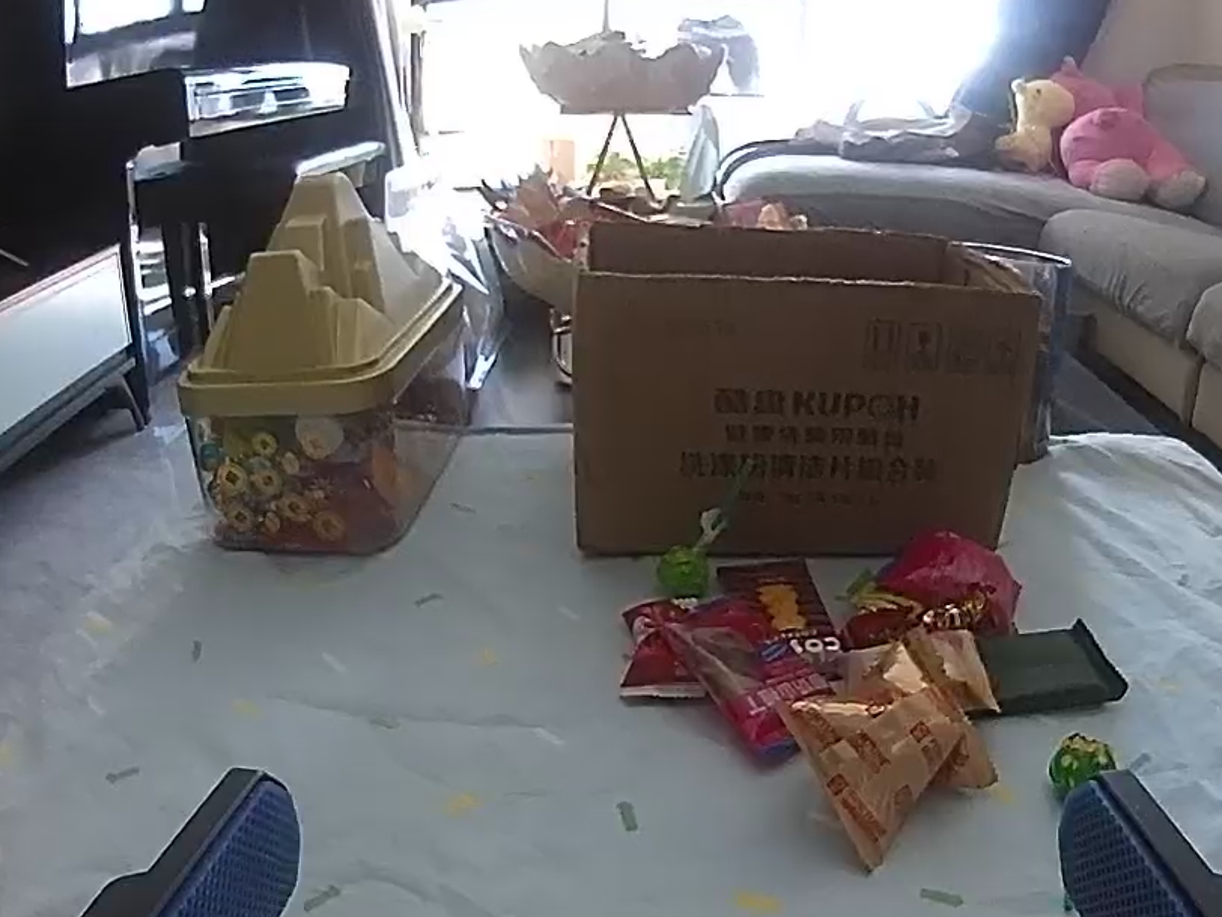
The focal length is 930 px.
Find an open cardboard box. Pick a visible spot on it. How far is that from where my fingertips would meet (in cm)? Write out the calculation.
Where the fingertips would meet: pixel (676, 755), depth ≈ 13.1 cm
Open cardboard box: pixel (804, 395), depth ≈ 44.7 cm
Forward = object depth − fingertip depth = 44.7 − 13.1 = 31.6 cm
Right of the fingertips ≈ 6.2 cm
Down from the fingertips ≈ -9.3 cm
Total distance = √(forward² + right² + down²) = √(31.6² + 6.2² + (-9.3)²) = 33.5 cm
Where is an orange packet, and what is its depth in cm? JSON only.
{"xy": [887, 741], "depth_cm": 30.8}
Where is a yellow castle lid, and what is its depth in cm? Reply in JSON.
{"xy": [309, 325], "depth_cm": 43.8}
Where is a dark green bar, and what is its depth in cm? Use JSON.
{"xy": [1060, 669], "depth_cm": 38.5}
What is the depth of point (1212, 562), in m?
0.498
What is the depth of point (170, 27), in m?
1.822
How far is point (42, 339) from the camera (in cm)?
132.5
